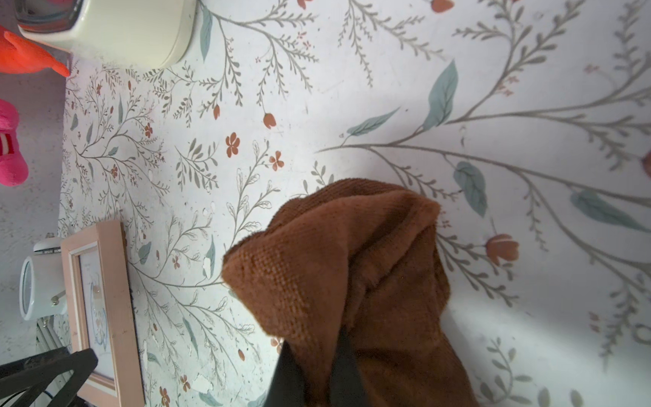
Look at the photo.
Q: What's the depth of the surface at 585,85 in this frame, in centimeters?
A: 9.5 centimeters.
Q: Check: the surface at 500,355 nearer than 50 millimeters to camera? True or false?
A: False.
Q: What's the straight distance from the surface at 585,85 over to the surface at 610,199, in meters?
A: 0.039 meters.
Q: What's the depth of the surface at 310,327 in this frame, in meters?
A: 0.072 meters.
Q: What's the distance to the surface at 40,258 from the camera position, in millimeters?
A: 335 millimeters.
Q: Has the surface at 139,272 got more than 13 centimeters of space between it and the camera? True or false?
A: True.
